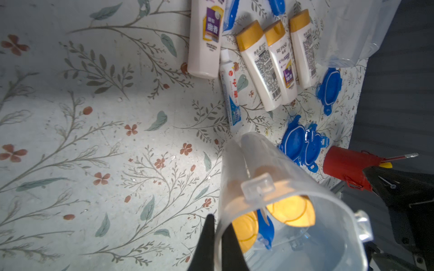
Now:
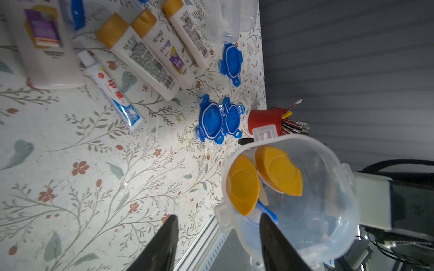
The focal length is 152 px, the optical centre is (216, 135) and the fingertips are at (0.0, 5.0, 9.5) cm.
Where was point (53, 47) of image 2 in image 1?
[212, 41]
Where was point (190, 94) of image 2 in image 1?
[283, 110]
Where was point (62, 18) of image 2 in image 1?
[223, 19]
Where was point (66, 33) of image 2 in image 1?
[221, 32]
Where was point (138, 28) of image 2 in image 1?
[269, 37]
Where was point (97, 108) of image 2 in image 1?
[214, 101]
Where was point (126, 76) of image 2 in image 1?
[242, 78]
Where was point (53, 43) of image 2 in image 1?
[213, 37]
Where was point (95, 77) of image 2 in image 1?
[226, 73]
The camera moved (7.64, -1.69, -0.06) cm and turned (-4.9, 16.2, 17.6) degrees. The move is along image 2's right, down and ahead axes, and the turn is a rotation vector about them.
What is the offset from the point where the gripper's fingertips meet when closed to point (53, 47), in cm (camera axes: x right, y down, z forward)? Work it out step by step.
Match in image 1: (212, 41)
Lens distortion: small
Corrected for the turn = (212, 41) rotated by (4.9, -16.2, -17.6) degrees = (131, 27)
Parallax in x = 131 − 53 = 78 px
Pixels from centre = 131 − 216 = -85 px
Depth = (focal length × move right − pixels from centre × move ahead) ÷ parallax = (152 × 7.64 − (-85) × (-0.06)) ÷ 78 = (1161.28 − 5.1) ÷ 78 = 1156.18 ÷ 78 = 14.8 cm
Right of the camera ≈ -15.9 cm
Down from the camera ≈ -8.1 cm
Offset = (right, down, depth) − fingertips = (-15.9, -8.1, 14.8) − (0.0, 5.0, 9.5) = (-15.9, -13.1, 5.3) cm
Between the fingers? no
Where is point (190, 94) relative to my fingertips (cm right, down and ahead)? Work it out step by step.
Match in image 1: (283, 110)
Lens distortion: small
Corrected for the turn = (283, 110) rotated by (4.9, -16.2, -17.6) degrees = (226, 87)
Parallax in x = 226 − 190 = 36 px
Pixels from centre = 226 − 216 = 10 px
Depth = (focal length × move right − pixels from centre × move ahead) ÷ parallax = (152 × 7.64 − 10 × (-0.06)) ÷ 36 = (1161.28 − (-0.6)) ÷ 36 = 1161.88 ÷ 36 = 32.3 cm
Right of the camera ≈ -5.4 cm
Down from the camera ≈ -8.1 cm
Offset = (right, down, depth) − fingertips = (-5.4, -8.1, 32.3) − (0.0, 5.0, 9.5) = (-5.4, -13.1, 22.8) cm
Between the fingers? no
